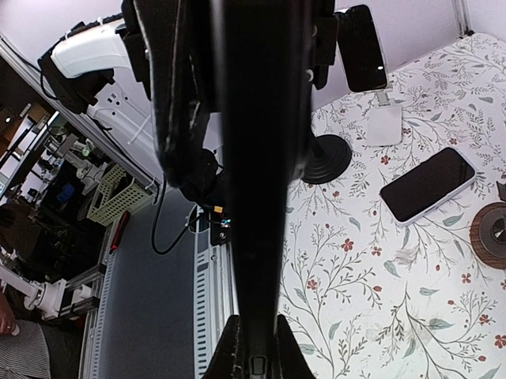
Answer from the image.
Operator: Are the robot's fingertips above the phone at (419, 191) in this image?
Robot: no
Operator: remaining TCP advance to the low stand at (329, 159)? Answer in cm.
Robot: 38.7 cm
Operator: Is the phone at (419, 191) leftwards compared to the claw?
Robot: no
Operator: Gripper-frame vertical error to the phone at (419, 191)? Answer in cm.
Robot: down 6.2 cm
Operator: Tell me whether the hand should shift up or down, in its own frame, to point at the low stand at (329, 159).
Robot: down
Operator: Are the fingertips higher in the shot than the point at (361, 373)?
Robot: yes
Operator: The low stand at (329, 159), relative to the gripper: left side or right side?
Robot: right
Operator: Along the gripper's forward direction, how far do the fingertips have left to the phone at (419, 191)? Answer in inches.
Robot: 9.5 in
